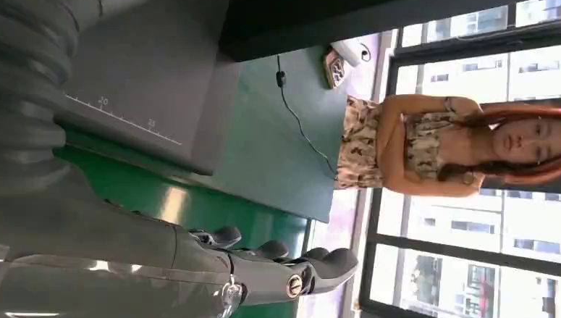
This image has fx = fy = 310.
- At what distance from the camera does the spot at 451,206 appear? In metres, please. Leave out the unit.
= 2.63
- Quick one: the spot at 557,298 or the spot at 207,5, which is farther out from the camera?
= spot at 557,298
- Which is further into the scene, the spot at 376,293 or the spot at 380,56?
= spot at 380,56
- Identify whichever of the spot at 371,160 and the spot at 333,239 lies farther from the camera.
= spot at 333,239
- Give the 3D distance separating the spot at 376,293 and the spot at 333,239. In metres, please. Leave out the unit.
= 0.72
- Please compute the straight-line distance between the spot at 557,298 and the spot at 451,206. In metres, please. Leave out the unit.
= 0.87
